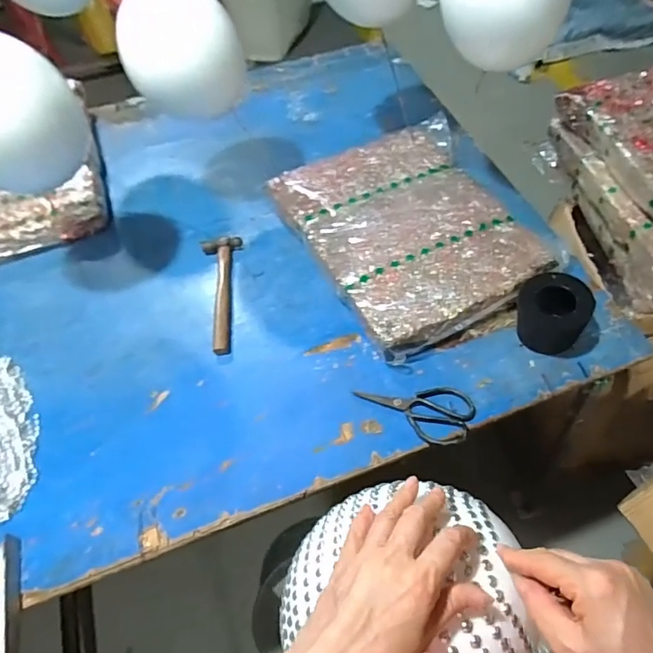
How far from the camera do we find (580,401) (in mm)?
894

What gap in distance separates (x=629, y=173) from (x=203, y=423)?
860 millimetres

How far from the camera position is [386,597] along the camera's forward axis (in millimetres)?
243

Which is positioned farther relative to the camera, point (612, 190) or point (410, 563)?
point (612, 190)

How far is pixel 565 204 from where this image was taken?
108.1cm

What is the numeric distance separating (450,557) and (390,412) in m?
0.488

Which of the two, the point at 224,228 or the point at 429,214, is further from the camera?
the point at 224,228

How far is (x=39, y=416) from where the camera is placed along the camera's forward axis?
873 millimetres

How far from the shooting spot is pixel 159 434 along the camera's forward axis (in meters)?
0.807

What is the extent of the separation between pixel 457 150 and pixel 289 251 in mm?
437

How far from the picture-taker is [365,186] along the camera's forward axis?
3.495 feet

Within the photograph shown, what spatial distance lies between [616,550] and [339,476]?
3.276 feet

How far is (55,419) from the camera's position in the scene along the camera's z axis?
862 millimetres

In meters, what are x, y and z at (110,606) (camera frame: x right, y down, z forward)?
(-0.539, 0.712, 1.253)

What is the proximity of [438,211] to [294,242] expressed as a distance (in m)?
0.290

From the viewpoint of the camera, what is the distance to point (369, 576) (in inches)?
10.05

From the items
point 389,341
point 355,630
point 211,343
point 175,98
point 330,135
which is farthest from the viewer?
point 330,135

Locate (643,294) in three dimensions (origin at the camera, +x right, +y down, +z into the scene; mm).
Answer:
(576, -60, 842)

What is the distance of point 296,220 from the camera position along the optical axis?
1.030 metres

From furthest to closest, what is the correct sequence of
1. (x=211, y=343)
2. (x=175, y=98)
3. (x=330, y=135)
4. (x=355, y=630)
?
(x=330, y=135), (x=175, y=98), (x=211, y=343), (x=355, y=630)

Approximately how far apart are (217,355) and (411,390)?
0.340 m

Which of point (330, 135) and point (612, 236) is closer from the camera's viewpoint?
point (612, 236)

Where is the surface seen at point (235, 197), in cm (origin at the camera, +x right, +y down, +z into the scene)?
(-17.8, -25.8, 119.2)
